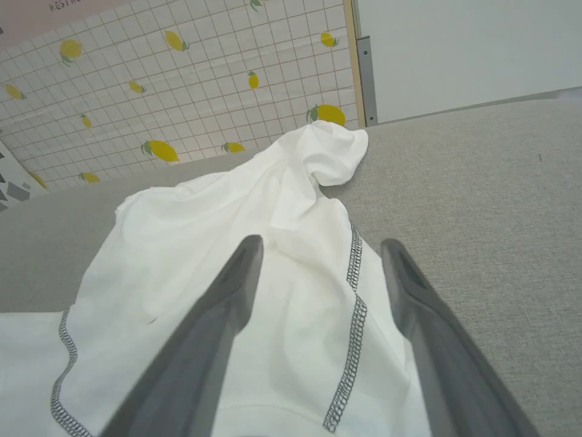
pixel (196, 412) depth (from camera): 6.2cm
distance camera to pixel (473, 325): 18.1cm
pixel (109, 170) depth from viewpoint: 114.4cm
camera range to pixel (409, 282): 8.5cm
